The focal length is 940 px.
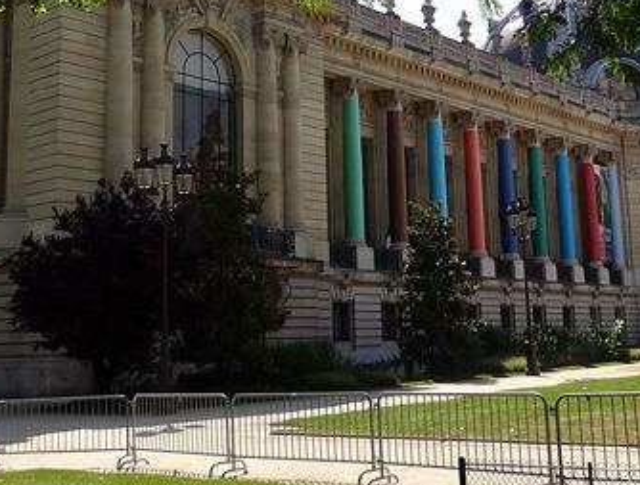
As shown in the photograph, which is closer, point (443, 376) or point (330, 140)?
point (443, 376)

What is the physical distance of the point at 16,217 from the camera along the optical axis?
32.3 meters

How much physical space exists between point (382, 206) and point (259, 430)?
101 feet

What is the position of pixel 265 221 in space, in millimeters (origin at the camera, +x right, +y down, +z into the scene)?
(-2121, -858, 37208)

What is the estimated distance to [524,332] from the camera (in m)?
50.8

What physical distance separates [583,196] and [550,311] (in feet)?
34.0

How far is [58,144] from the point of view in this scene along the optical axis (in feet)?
103

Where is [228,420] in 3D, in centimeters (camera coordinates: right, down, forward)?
(-143, 280, 1536)

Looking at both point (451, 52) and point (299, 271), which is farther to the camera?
point (451, 52)

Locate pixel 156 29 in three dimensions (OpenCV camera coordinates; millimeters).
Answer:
(-5991, -7800, 34348)

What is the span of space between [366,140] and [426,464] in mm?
35047

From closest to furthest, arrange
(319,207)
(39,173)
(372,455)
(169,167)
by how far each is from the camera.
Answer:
(372,455) < (169,167) < (39,173) < (319,207)

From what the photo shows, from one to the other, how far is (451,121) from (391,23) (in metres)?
8.11

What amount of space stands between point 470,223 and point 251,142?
18.3 meters

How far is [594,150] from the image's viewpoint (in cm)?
6564

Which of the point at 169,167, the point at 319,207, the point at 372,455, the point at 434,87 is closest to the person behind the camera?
the point at 372,455

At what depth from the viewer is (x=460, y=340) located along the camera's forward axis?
37.6 m

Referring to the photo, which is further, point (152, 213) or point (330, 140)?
point (330, 140)

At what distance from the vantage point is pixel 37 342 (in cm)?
3019

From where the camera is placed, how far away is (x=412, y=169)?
5070cm

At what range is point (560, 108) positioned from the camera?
60936mm

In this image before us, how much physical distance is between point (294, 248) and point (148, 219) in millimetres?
10894

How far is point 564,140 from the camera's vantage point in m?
61.8
